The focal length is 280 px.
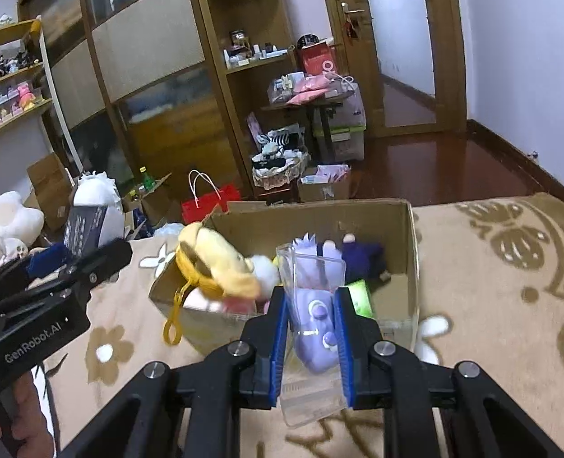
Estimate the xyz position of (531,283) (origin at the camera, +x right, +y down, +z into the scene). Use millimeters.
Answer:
(292, 68, 226)

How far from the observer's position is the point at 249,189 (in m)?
1.48

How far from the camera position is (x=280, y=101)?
1.17 meters

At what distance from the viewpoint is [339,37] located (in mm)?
1414

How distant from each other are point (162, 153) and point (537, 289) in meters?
1.71

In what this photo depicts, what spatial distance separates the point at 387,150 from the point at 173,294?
67.39 inches

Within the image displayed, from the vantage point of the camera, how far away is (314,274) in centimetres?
12.4

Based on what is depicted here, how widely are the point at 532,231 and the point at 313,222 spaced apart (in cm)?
33.3

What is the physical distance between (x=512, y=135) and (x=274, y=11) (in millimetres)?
1526

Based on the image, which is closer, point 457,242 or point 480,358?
point 480,358

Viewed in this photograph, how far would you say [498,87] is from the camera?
44.96 inches

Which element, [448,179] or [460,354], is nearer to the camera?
[460,354]

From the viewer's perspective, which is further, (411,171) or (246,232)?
(411,171)

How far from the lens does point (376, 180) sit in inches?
55.48

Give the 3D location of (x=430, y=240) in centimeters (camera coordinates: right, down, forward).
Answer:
(20.3, 1.7, 34.4)

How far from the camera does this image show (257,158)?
1.41 metres

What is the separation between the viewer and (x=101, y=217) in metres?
0.15

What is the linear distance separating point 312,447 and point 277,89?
132.3 cm

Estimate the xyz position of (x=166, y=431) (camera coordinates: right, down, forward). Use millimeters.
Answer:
(-34, 56, 57)

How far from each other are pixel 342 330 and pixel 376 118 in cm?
194.4

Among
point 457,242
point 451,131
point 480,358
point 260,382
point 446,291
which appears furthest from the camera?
point 451,131

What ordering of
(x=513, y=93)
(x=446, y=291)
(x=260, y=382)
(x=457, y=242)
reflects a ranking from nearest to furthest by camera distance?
1. (x=260, y=382)
2. (x=446, y=291)
3. (x=457, y=242)
4. (x=513, y=93)

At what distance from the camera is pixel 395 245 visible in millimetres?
288
